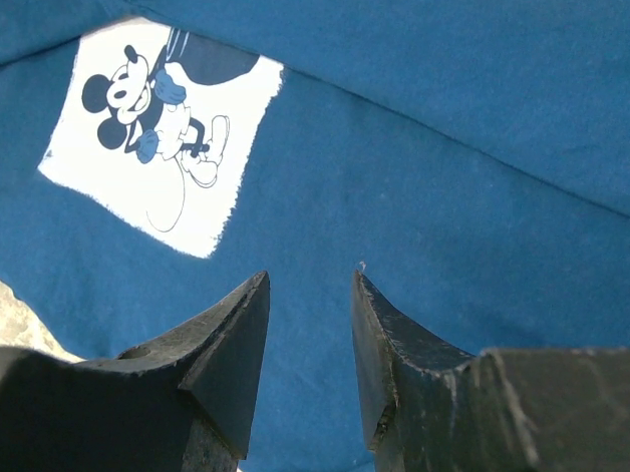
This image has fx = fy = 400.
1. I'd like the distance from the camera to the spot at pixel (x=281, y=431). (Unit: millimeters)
Estimated at 248 millimeters.
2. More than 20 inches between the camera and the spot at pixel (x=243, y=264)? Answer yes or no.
no
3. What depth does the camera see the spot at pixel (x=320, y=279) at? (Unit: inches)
Roughly 9.2 inches.
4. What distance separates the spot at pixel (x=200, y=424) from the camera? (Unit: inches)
Approximately 2.8 inches.
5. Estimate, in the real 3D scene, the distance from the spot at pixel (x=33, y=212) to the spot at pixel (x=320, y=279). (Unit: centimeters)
Approximately 26.9 centimeters.
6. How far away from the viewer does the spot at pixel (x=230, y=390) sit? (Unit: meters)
0.092 meters or so.
